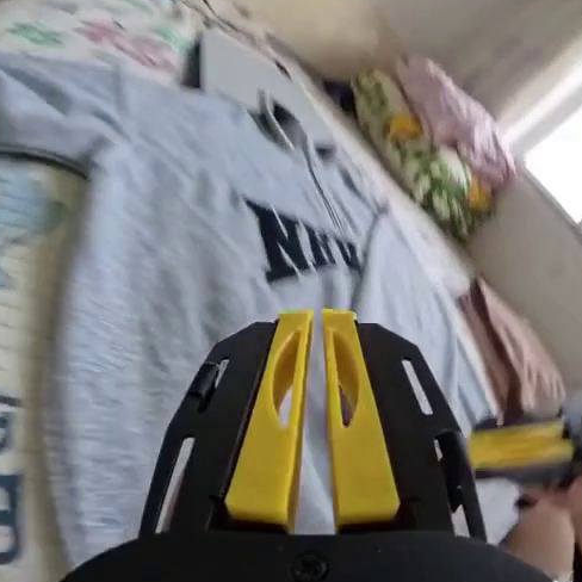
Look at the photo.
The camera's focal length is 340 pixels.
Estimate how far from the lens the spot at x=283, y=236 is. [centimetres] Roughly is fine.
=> 36 centimetres
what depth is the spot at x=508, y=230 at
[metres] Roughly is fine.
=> 1.43 metres
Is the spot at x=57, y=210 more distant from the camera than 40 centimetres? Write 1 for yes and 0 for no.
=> 0
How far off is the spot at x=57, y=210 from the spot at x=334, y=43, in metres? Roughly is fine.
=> 2.09 metres
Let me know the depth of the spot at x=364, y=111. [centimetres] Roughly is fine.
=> 157 centimetres
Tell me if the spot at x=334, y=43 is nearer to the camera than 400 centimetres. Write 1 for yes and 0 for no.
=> 1
